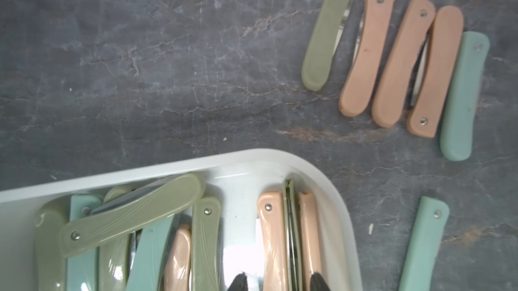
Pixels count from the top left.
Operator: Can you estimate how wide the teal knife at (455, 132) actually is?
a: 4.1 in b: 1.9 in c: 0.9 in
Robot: c
